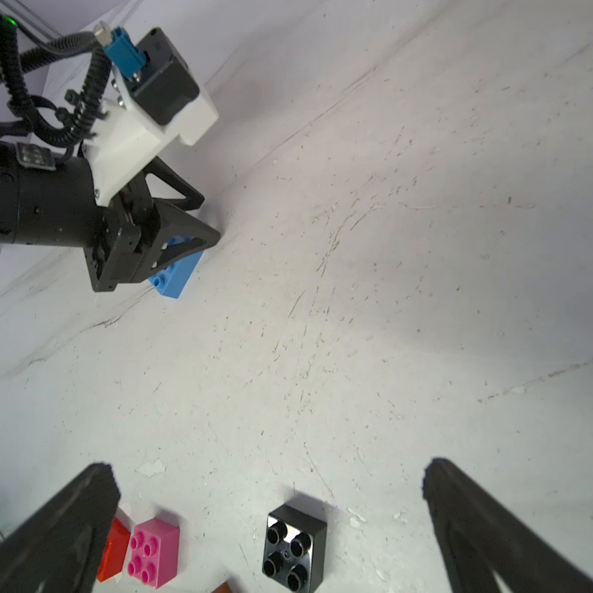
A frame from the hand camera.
Prompt: The brick near (x=179, y=275) right of the gripper? Return JSON.
Response: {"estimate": false}

Prompt: if the hand moves 10 centimeters straight ahead, does it still fall short of the brick near (x=179, y=275)
Return JSON.
Response: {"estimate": true}

